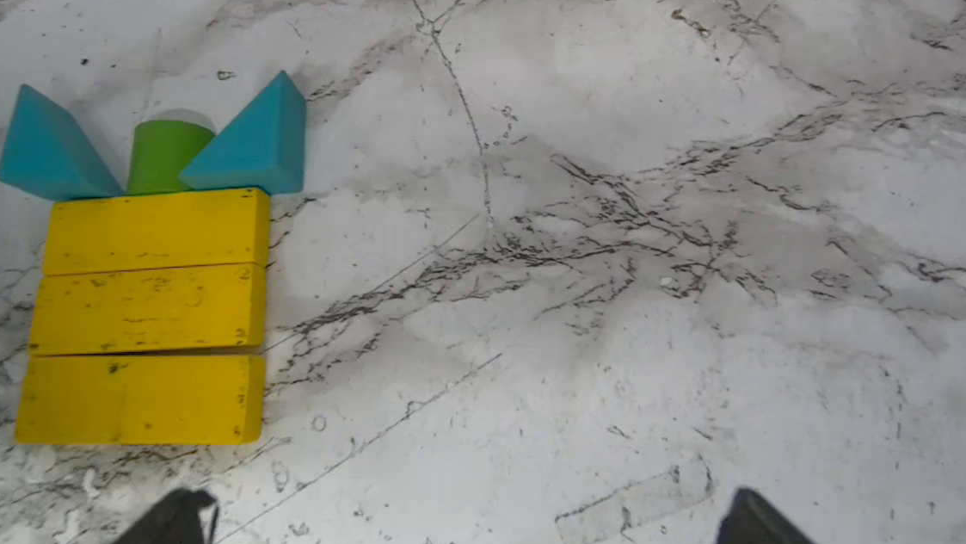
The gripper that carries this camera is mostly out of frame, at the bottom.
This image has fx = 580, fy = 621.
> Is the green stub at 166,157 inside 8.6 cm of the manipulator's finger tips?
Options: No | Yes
No
